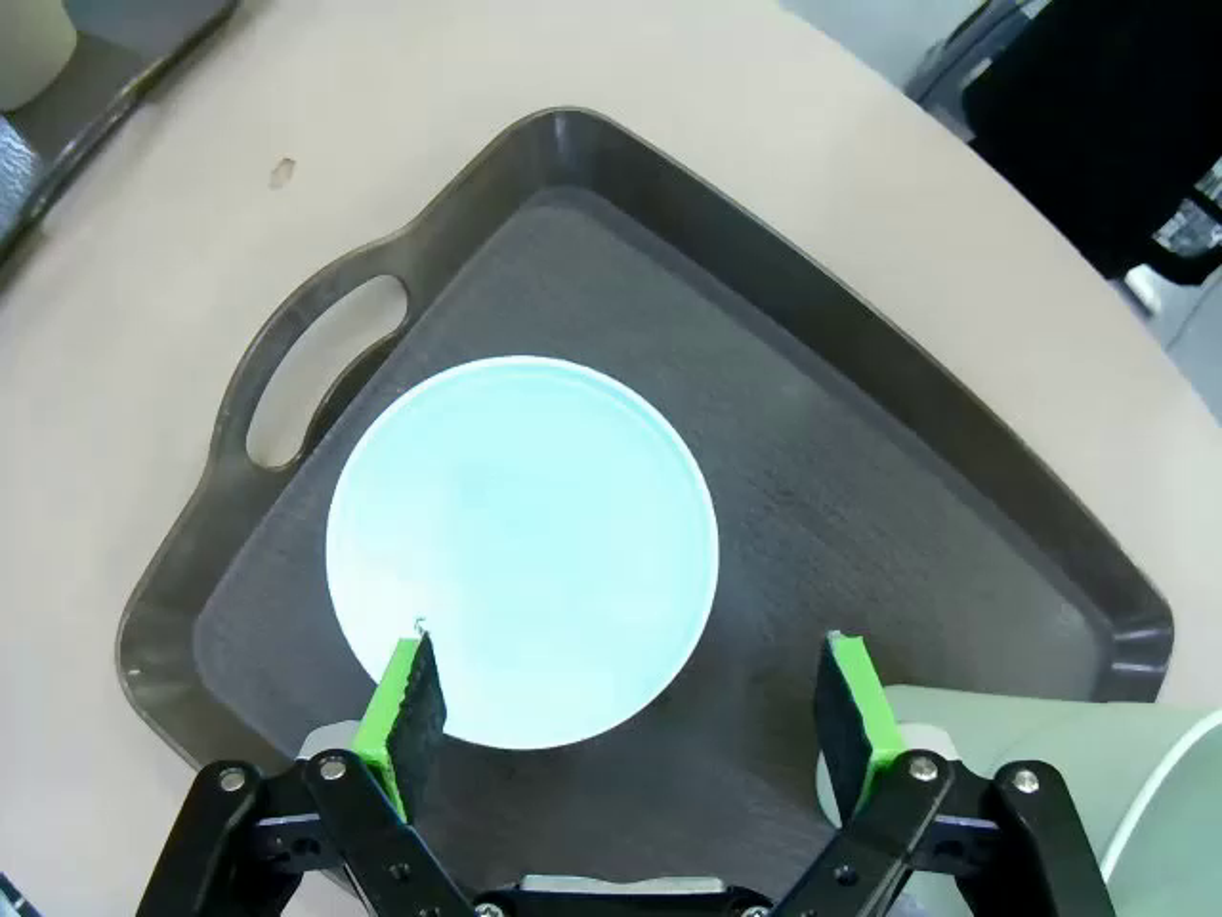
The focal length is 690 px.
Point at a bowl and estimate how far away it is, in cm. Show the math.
Location: (522, 551)
Endpoints: (363, 438), (686, 662)
Apparent size = sqrt((686 - 363)^2 + (662 - 438)^2) = 393 px
Actual size ≈ 11.3 cm
Distance from the camera = focal length * actual size / apparent size = 690 * 11.3 / 393 = 19.8 cm
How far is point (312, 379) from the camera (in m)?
0.249
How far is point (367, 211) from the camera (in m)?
0.261
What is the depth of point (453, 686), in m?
0.185
